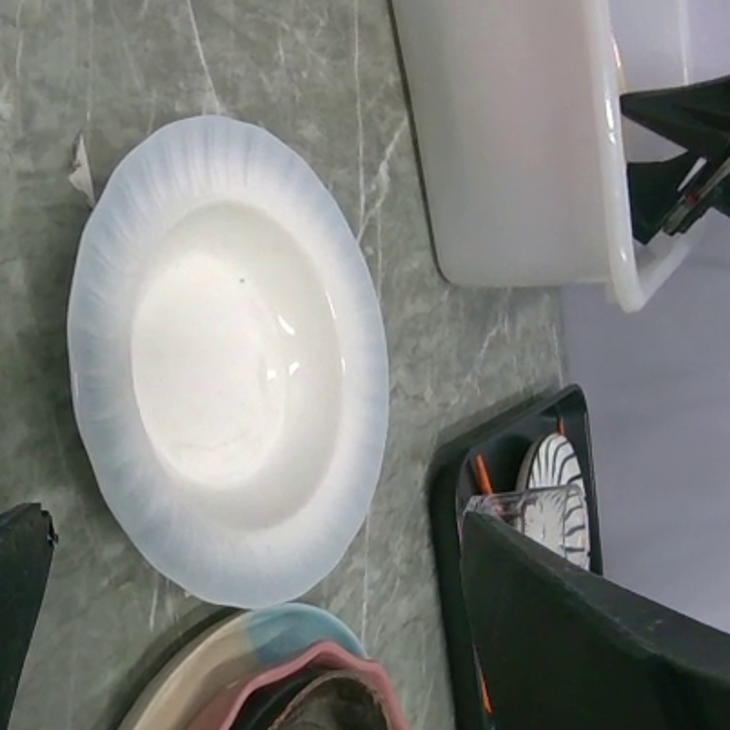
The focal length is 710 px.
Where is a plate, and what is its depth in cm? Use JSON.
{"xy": [226, 340], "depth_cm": 29.4}
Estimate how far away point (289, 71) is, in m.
0.355
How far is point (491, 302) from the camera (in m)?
0.570
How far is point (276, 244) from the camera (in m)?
0.297
